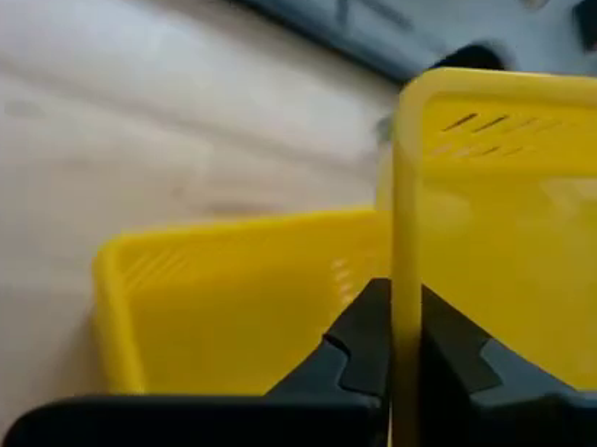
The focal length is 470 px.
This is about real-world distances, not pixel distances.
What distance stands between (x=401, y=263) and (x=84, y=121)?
7.51 inches

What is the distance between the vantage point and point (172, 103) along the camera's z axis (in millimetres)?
254

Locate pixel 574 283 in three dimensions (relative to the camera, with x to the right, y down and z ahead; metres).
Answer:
(0.094, 0.021, 0.149)

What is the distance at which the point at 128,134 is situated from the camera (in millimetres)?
235

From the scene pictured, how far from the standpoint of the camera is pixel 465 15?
2.486 metres

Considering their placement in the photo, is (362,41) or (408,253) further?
(362,41)

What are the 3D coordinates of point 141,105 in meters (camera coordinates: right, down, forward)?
(-0.077, -0.059, 0.244)

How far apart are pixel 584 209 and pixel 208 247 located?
14.8 cm

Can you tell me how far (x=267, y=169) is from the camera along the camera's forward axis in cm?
28.0

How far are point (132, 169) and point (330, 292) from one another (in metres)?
0.119

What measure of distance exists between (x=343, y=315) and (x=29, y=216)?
0.544 feet

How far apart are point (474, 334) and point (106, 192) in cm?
18.9

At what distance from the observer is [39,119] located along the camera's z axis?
21.4 cm

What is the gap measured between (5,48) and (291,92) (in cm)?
15.4

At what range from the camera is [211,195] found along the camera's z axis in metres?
0.253

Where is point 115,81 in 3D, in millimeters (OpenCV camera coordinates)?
(-88, -69, 239)

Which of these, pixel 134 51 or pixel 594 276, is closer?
pixel 594 276

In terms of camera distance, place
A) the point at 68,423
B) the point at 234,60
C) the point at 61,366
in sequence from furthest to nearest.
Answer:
the point at 234,60
the point at 61,366
the point at 68,423

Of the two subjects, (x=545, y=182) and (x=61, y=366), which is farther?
(x=61, y=366)

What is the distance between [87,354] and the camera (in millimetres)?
198

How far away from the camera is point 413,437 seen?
8.2 cm

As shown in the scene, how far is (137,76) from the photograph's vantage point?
247 millimetres

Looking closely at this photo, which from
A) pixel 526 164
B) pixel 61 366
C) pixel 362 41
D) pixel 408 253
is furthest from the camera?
pixel 362 41
